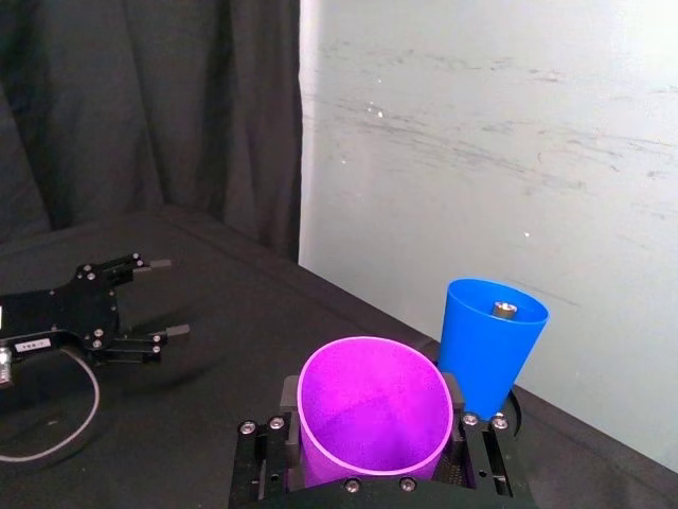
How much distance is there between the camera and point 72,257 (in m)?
0.630

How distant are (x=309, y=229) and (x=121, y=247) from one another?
0.471m

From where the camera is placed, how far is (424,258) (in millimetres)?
836

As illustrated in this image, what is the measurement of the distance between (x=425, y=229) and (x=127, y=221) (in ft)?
1.811

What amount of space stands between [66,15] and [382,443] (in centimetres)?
73.9

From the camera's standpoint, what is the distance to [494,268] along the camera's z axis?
74.0 centimetres

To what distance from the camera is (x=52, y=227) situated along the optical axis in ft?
2.300

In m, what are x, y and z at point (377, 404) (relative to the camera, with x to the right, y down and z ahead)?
(0.016, 0.062, 0.173)

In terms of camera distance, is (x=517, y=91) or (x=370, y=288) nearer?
(x=517, y=91)

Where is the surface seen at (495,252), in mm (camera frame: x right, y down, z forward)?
(275, -4, 728)

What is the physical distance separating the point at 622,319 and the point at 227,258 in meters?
0.609

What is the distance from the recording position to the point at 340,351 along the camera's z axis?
166mm

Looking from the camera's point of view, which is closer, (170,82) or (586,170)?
(586,170)

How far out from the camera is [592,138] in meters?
0.571

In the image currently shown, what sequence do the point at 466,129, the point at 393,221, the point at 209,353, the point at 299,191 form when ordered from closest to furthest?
the point at 209,353, the point at 466,129, the point at 393,221, the point at 299,191

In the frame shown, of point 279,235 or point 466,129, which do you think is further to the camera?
point 279,235

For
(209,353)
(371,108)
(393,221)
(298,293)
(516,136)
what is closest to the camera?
(209,353)

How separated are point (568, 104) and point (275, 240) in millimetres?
643

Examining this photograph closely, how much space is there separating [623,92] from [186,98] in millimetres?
686

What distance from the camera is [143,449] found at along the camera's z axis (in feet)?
1.171

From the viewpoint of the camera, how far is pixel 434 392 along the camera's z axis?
0.155m

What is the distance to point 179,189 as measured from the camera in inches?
32.60

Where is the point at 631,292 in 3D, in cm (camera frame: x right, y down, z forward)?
(42.8, 5.4, 60.2)
